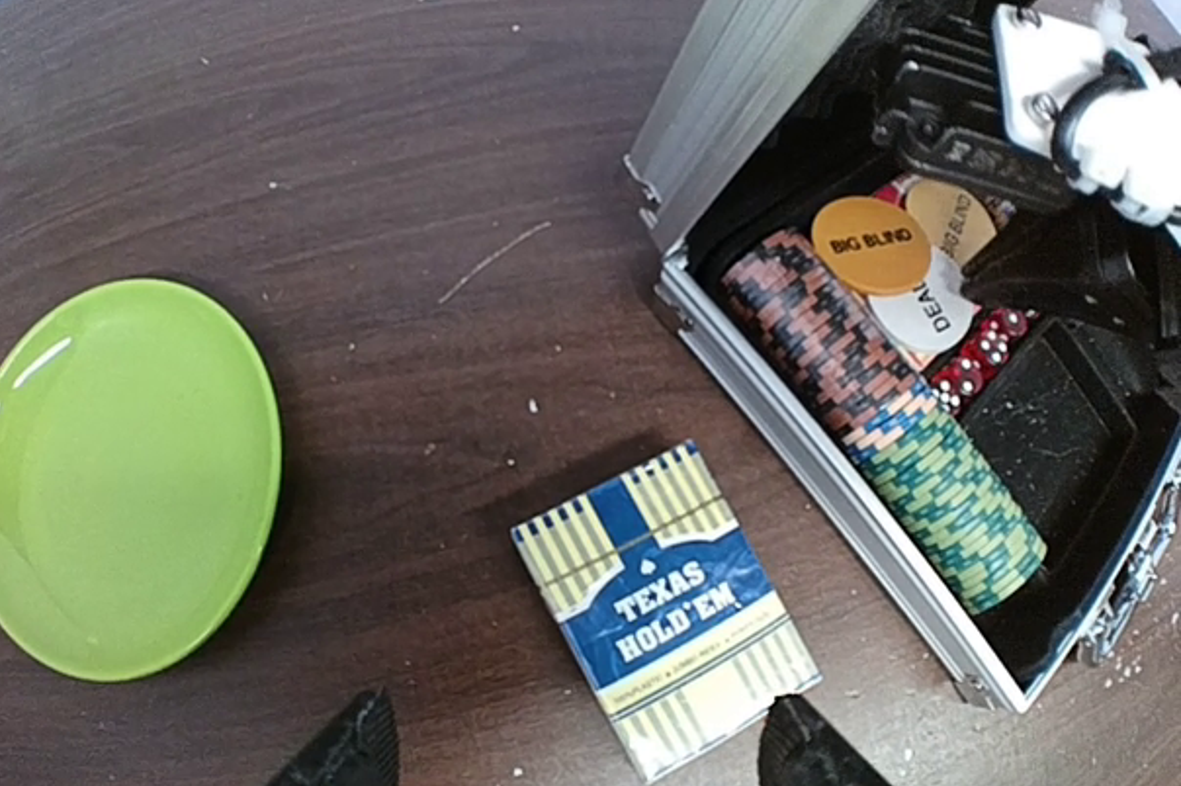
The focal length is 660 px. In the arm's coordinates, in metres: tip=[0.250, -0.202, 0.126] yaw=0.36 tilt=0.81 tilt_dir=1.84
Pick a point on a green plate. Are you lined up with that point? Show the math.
Green plate: at (122, 474)
Where the gripper would land if it went straight down: (548, 685)
Gap right in the image ≈ -0.163 m
Gap up in the image ≈ 0.063 m
Image right, in the arm's axes = (cos(yaw), sin(yaw)) = (cos(0.36), sin(0.36)) = (0.936, 0.352)
Image up, in the arm's axes = (-sin(yaw), cos(yaw)) = (-0.352, 0.936)
Move = gap right × image right + gap up × image up = -0.163 × (0.936, 0.352) + 0.063 × (-0.352, 0.936) = (-0.175, 0.002) m
New position = tip + move = (0.250, -0.202) + (-0.175, 0.002) = (0.075, -0.200) m
Distance to move = √((-0.175)² + 0.002²) = 0.175 m
Lined up (within 0.02 m)? 0.175 ≥ 0.02, so no
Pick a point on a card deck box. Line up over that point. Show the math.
Card deck box: at (687, 612)
Where the gripper would land if it went straight down: (548, 685)
Gap right in the image ≈ 0.041 m
Gap up in the image ≈ 0.023 m
Image right, in the arm's axes = (cos(yaw), sin(yaw)) = (cos(0.36), sin(0.36)) = (0.936, 0.352)
Image up, in the arm's axes = (-sin(yaw), cos(yaw)) = (-0.352, 0.936)
Move = gap right × image right + gap up × image up = 0.041 × (0.936, 0.352) + 0.023 × (-0.352, 0.936) = (0.030, 0.036) m
New position = tip + move = (0.250, -0.202) + (0.030, 0.036) = (0.280, -0.166) m
Distance to move = √(0.030² + 0.036²) = 0.047 m
Lined up before the move (within 0.02 m)? 0.047 ≥ 0.02, so no
